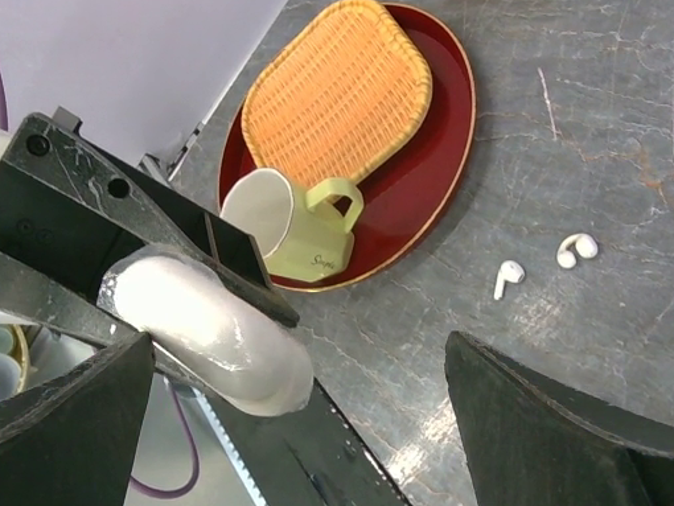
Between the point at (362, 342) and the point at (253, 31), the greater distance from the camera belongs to the point at (253, 31).
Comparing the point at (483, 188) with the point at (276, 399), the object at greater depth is the point at (483, 188).
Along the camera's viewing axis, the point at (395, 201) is 48.3cm out.
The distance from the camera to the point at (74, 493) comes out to 9.4cm.
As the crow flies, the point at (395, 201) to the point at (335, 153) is 8.5cm.
